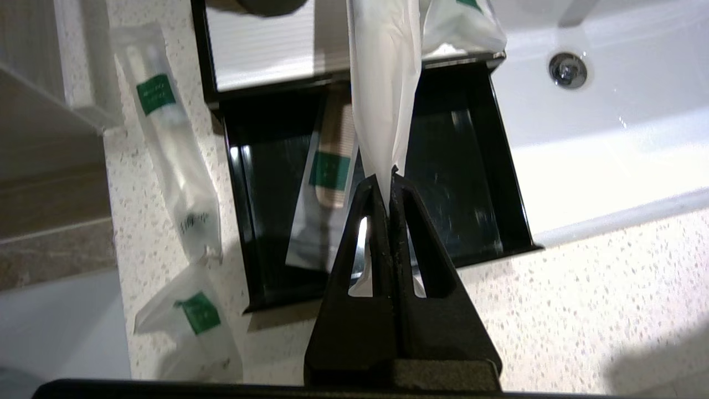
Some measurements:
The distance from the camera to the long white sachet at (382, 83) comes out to 12.6 centimetres.
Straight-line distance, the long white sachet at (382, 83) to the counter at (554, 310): 26.3 centimetres.
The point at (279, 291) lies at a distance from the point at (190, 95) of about 18.2 centimetres.
